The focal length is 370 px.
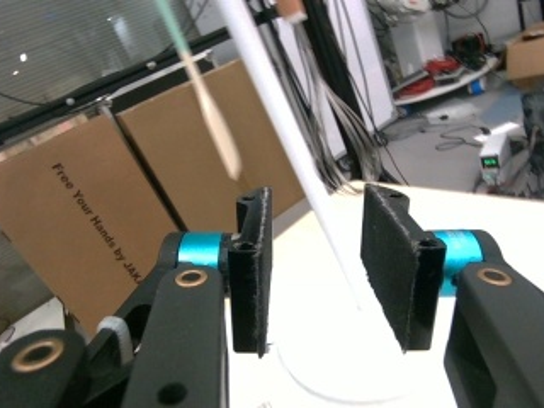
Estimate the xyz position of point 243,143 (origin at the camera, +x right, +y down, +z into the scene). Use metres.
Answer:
(-0.151, -0.329, 2.017)

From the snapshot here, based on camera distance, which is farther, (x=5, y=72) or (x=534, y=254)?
(x=5, y=72)

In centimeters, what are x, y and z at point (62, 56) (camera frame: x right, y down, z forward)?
(-129.6, -91.0, 229.7)

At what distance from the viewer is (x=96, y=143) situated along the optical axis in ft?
5.510

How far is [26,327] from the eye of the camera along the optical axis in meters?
2.204

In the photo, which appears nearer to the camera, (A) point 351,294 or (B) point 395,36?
(A) point 351,294

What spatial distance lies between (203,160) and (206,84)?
1.269 feet

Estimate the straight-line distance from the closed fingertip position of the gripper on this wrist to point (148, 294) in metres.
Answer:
0.054

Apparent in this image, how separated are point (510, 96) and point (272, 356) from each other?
258.6 cm

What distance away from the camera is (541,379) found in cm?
4.1

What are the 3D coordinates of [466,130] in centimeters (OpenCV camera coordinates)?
(115.0, -43.7, 214.4)

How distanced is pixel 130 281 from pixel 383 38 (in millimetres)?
2486

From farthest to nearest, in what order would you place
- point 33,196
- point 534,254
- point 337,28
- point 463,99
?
point 463,99 > point 33,196 > point 337,28 > point 534,254

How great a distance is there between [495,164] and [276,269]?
4.550ft

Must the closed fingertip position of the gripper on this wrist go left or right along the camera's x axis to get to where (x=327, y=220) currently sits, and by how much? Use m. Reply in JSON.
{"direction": "right", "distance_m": 0.039}

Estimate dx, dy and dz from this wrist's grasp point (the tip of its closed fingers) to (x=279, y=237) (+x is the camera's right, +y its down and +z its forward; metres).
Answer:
(0.002, 0.049, 0.512)

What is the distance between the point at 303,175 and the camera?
1.030 ft

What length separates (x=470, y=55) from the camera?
276.1cm

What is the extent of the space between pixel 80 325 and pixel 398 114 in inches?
97.76

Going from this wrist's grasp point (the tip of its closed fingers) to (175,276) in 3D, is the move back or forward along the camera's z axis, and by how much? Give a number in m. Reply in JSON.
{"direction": "back", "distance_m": 0.042}

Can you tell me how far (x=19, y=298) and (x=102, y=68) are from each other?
1563 millimetres

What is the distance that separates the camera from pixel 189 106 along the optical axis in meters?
1.845

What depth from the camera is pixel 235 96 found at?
1970 millimetres

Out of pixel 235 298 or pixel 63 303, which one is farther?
pixel 63 303

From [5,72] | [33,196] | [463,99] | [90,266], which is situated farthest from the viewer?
[463,99]

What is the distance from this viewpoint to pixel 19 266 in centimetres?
233.7

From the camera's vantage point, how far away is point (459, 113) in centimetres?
239.9
